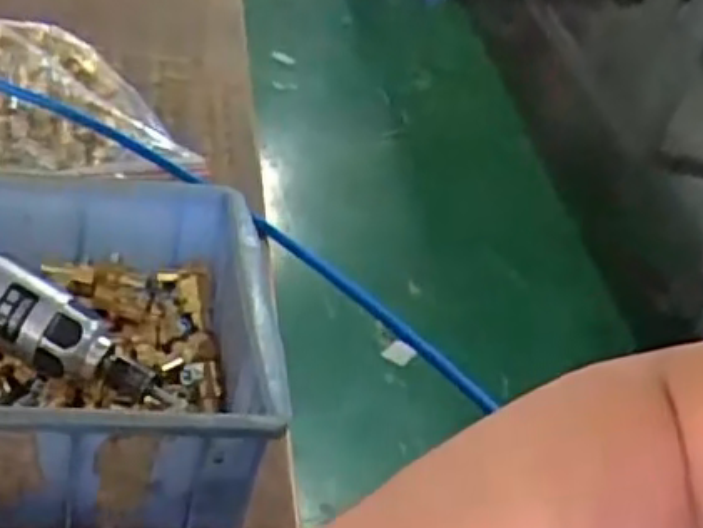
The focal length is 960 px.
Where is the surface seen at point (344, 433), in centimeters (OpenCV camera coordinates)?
(-1.7, 28.1, 160.4)

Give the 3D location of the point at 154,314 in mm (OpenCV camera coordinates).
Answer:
(-112, 28, 534)

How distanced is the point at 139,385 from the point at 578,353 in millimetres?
1596

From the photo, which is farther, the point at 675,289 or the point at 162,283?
the point at 675,289

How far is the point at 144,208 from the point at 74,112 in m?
0.19

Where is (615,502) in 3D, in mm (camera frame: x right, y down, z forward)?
(96, 90, 380)

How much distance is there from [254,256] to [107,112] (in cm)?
26.3

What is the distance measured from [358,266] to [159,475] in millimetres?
1837

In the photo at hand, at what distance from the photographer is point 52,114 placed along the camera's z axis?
2.280 ft

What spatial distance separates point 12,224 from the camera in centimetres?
52.1

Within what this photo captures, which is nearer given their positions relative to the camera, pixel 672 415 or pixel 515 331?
pixel 672 415

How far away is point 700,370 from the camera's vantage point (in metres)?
0.42

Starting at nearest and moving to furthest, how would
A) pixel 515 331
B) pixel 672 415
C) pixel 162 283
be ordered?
pixel 672 415
pixel 162 283
pixel 515 331

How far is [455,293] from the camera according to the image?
1861 millimetres

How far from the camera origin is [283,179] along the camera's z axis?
95.07 inches

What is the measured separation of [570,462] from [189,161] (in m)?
0.40

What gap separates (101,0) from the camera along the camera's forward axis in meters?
1.10

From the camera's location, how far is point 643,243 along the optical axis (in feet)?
6.92

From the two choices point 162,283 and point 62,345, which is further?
point 162,283

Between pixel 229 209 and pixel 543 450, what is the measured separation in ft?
0.74

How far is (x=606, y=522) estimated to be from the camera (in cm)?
37.6

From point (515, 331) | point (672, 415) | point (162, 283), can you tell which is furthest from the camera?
point (515, 331)

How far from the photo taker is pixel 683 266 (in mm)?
2090
